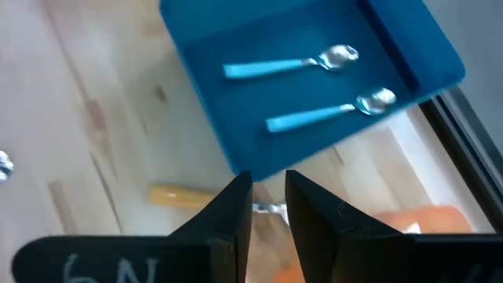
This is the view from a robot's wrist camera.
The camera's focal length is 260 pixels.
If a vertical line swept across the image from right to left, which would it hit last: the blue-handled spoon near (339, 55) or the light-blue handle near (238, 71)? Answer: the light-blue handle
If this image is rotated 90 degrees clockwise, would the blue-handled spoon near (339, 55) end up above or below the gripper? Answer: below
